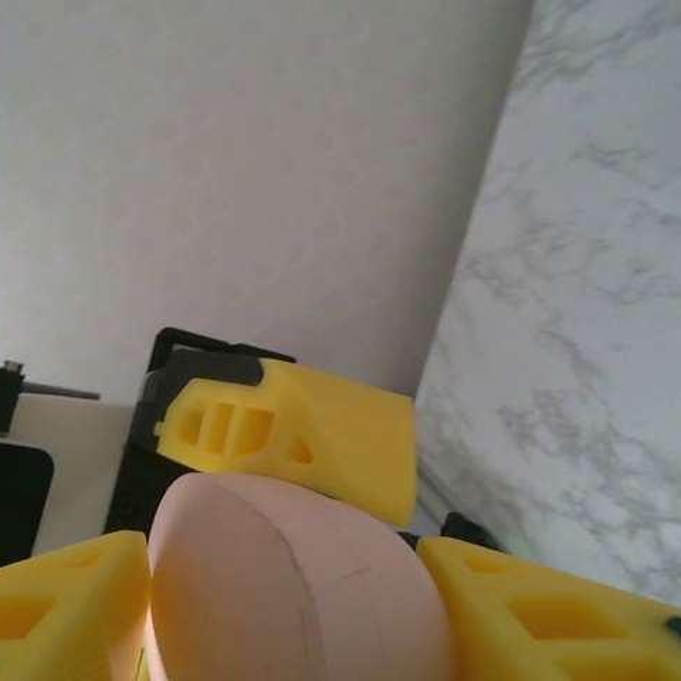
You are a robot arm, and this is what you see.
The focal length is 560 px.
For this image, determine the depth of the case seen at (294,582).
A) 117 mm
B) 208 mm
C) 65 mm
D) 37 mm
C
